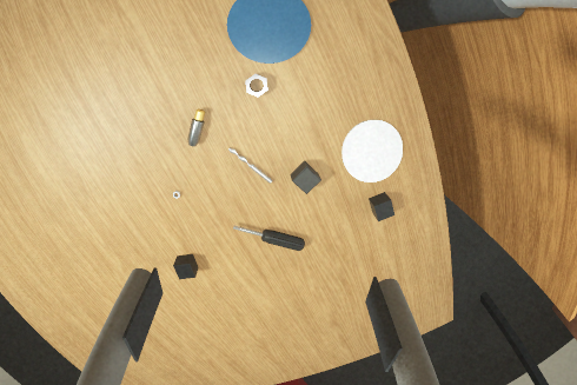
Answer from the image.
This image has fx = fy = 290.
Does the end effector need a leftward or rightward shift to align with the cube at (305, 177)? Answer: right
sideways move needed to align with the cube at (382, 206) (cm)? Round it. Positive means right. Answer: 16
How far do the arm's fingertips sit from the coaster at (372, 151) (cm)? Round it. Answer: 32
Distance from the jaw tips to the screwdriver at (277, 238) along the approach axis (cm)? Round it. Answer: 26
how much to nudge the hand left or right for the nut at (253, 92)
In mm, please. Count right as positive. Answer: -21
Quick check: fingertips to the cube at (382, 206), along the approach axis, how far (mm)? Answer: 263
